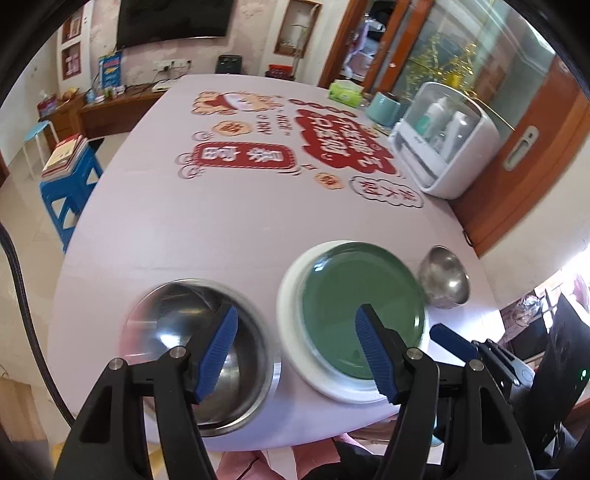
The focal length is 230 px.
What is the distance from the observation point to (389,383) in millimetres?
67

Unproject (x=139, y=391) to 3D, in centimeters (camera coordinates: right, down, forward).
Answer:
(-5.9, 5.4, 6.0)

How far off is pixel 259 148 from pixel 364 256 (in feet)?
1.041

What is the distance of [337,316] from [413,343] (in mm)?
110

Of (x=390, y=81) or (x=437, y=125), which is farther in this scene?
(x=390, y=81)

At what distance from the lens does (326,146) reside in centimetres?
52.1

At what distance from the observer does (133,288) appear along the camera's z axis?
231 mm

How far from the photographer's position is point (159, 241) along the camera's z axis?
276mm

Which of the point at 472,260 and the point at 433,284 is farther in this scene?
the point at 472,260

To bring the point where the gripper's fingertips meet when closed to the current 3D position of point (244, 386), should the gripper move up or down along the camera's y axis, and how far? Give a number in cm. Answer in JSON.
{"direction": "down", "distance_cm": 8.7}

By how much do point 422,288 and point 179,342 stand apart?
1.117 ft

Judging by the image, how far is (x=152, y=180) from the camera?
331 mm

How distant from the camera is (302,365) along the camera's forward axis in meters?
0.219

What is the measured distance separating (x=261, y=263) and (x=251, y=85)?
76.3 centimetres

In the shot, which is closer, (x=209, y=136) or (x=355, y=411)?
(x=355, y=411)

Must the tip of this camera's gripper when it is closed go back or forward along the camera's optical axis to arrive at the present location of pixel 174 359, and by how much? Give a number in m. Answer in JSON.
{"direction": "back", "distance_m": 0.061}

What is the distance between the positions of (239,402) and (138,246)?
240 millimetres

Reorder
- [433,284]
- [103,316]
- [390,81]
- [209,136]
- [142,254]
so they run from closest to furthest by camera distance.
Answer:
[103,316]
[142,254]
[433,284]
[209,136]
[390,81]

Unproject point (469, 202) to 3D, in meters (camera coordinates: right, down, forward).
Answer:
(0.507, -0.139, 0.500)

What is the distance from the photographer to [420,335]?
249mm

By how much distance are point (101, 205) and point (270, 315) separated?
33.5 cm

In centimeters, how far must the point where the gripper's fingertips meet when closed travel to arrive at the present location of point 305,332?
11.2

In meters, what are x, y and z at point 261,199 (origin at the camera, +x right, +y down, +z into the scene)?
(-0.052, -0.085, 0.364)

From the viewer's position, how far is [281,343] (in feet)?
0.812

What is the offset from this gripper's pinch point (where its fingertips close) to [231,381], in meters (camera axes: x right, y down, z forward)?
(-0.058, 0.086, 0.050)

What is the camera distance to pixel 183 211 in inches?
12.30

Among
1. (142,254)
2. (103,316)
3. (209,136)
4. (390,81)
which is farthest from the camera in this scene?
(390,81)
